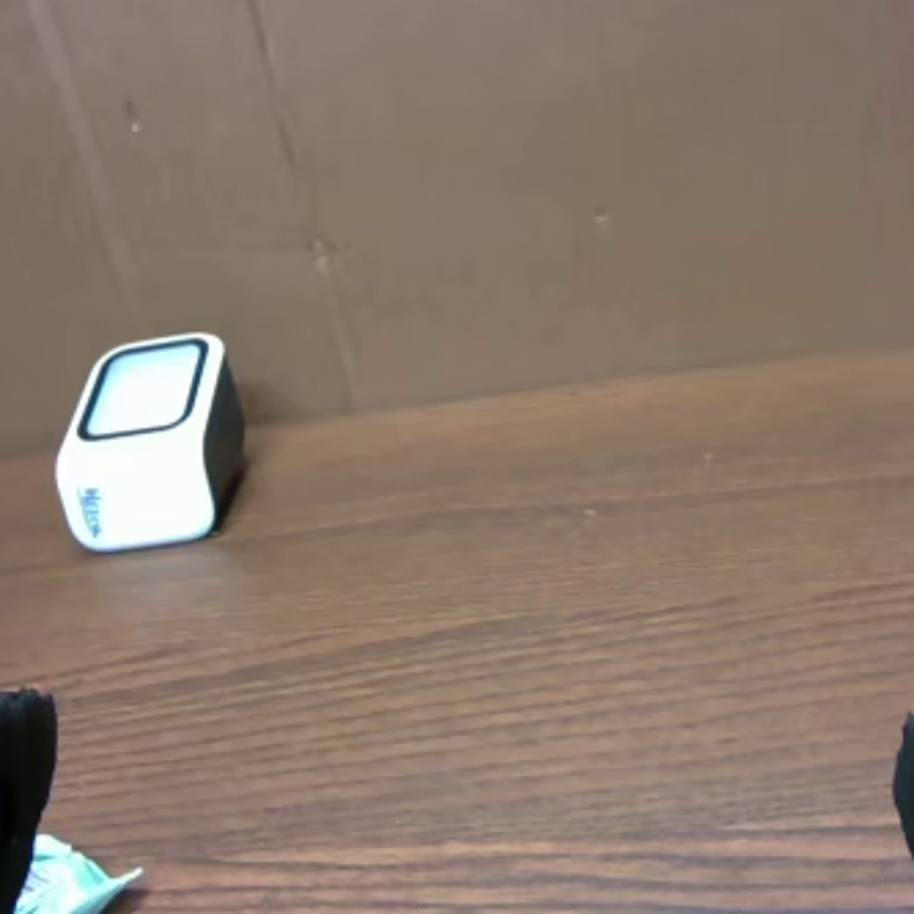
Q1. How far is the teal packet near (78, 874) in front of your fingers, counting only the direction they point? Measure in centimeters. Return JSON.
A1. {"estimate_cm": 14.1}

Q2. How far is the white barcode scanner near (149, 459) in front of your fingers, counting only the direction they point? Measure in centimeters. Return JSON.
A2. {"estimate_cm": 37.5}

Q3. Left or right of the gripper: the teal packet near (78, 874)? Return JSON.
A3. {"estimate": "left"}

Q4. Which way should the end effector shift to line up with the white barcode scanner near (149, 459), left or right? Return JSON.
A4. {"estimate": "left"}

